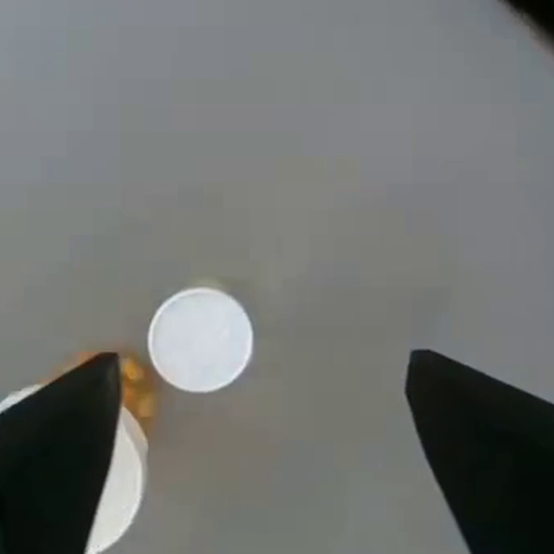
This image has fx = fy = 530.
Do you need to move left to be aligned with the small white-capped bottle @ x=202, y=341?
yes
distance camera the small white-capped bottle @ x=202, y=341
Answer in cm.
13.5 centimeters
